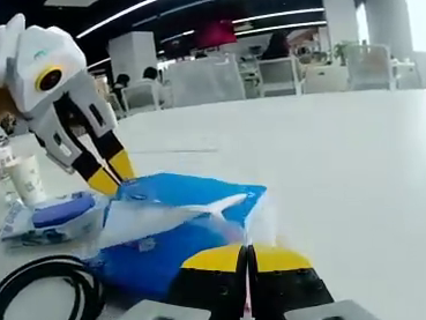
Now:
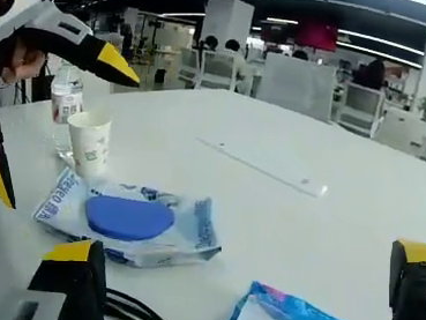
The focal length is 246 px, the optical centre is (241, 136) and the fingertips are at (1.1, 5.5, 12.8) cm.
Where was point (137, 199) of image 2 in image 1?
[67, 201]
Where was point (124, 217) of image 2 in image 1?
[56, 213]
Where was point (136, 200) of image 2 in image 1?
[66, 202]
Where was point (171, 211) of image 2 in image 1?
[92, 199]
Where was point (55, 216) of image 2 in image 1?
[12, 231]
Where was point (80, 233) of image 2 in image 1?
[27, 230]
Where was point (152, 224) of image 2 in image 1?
[76, 209]
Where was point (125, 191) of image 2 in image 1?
[58, 200]
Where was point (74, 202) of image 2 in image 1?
[24, 220]
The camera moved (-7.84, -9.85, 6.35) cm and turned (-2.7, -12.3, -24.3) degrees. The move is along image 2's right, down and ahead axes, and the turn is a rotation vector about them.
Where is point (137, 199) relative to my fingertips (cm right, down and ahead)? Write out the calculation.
In image 1: (67, 201)
Lens distortion: too large to triangulate
Depth ≈ 28.7 cm
Right of the camera ≈ -13.3 cm
Down from the camera ≈ 8.1 cm
From the fingertips = (right, down, depth) − fingertips = (-13.3, 8.1, 28.7) − (1.1, 5.5, 12.8) = (-14.4, 2.6, 15.9) cm
Would closing now pinch that exact spot? no
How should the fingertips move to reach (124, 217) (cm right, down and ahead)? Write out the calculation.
In image 1: (56, 213)
Lens distortion: too large to triangulate
Depth ≈ 24.0 cm
Right of the camera ≈ -13.1 cm
Down from the camera ≈ 9.1 cm
From the fingertips = (right, down, depth) − fingertips = (-13.1, 9.1, 24.0) − (1.1, 5.5, 12.8) = (-14.2, 3.6, 11.2) cm
Would closing now pinch that exact spot? no
